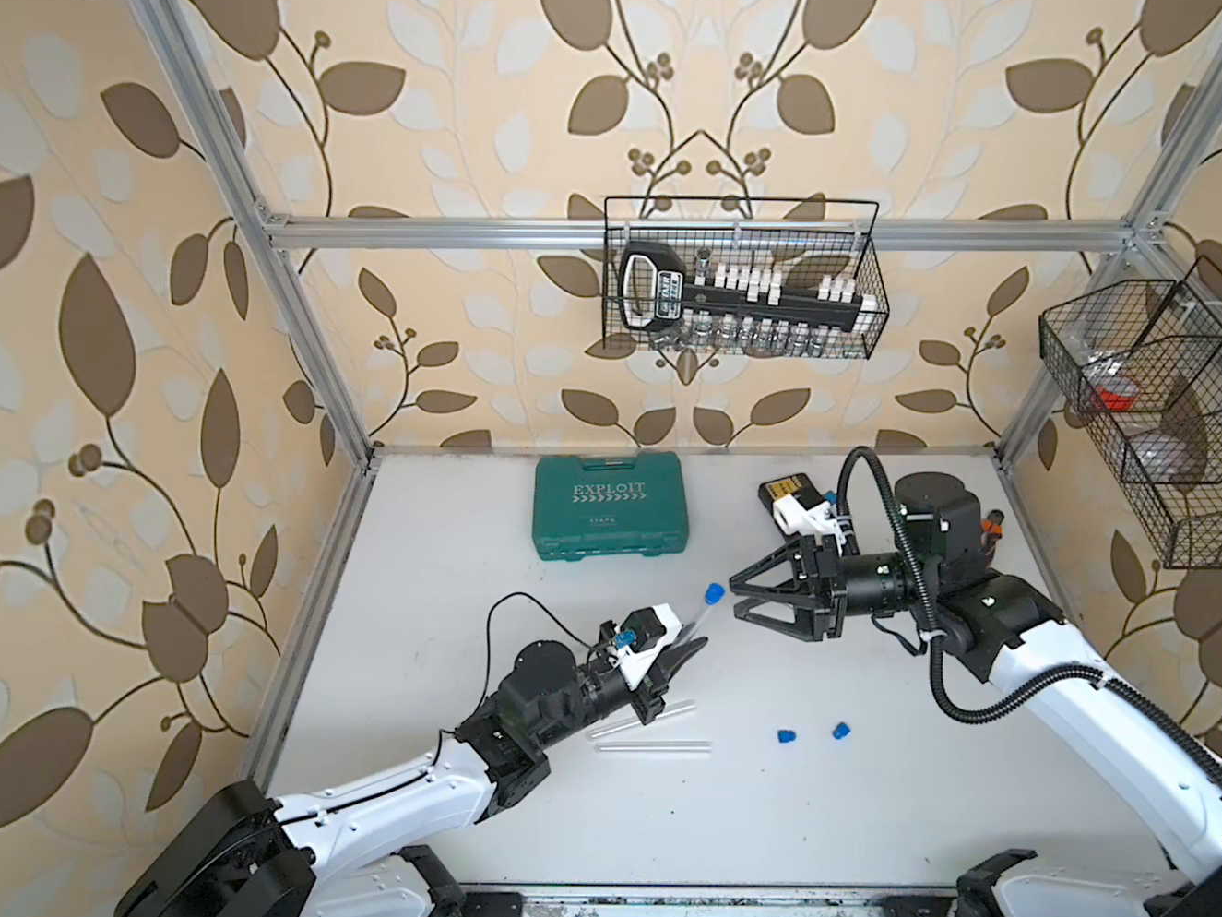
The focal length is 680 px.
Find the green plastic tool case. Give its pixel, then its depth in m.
(587, 504), 1.089 m
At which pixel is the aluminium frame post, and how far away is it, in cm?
(301, 296), 102.0 cm
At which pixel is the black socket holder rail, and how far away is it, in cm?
(654, 292), 86.4 cm
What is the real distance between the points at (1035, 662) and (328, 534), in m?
1.076
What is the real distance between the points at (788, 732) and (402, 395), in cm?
83.6
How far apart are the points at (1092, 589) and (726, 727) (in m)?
0.629
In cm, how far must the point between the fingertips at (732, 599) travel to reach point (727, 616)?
3.3
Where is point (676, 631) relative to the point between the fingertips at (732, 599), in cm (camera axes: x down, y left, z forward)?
2.8, 5.6, -2.3
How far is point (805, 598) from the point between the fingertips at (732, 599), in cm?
8.7
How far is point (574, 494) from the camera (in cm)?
110.2
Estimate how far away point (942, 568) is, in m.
0.575
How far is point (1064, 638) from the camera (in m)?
0.522
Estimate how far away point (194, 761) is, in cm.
83.3
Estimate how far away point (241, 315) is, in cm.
92.6
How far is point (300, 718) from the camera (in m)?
0.925
